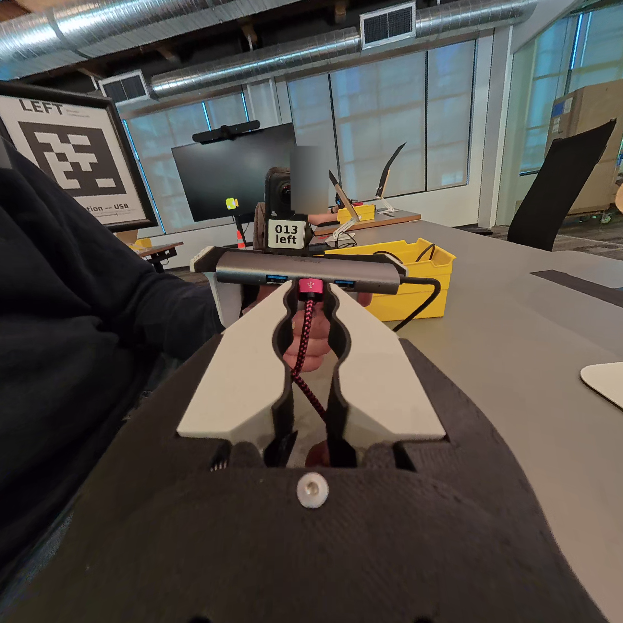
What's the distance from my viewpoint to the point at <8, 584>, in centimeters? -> It's roughly 19.9 cm from the lens.
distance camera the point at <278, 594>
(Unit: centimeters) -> 3.8 cm, roughly.
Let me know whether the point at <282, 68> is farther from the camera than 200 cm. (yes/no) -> yes
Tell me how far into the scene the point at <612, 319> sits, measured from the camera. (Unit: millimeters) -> It's about 358 mm away.
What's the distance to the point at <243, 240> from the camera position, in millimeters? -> I'd estimate 3766 mm.
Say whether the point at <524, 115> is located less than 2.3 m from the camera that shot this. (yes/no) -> no
